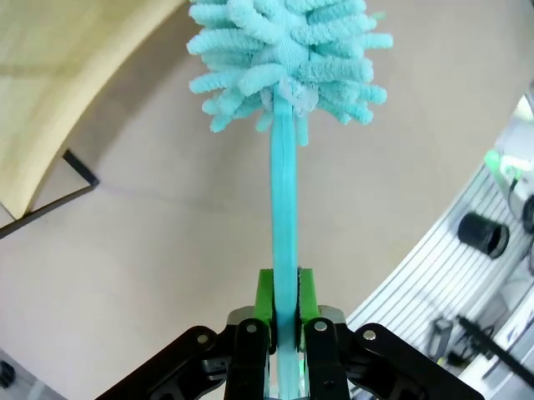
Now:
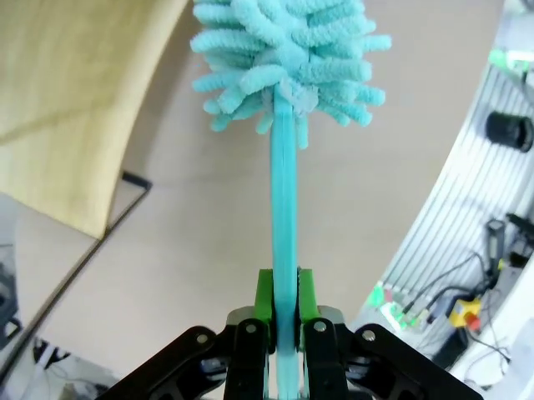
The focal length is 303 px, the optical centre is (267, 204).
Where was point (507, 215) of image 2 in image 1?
[457, 316]
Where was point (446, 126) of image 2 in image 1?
[423, 214]
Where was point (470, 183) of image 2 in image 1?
[428, 277]
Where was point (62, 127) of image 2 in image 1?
[22, 81]
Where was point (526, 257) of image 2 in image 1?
[465, 359]
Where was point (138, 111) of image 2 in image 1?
[98, 91]
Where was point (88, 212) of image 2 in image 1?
[15, 184]
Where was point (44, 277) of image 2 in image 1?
out of view
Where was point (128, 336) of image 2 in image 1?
[34, 328]
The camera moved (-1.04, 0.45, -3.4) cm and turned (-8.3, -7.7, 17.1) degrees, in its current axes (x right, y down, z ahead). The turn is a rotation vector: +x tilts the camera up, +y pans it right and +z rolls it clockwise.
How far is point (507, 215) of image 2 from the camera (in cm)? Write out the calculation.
Same point in image 1: (457, 316)
Lens distortion: too large to triangulate
Depth ≈ 51.2 cm
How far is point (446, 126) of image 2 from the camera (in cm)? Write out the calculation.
Same point in image 1: (423, 214)
Lens distortion: too large to triangulate
Depth ≈ 38.9 cm
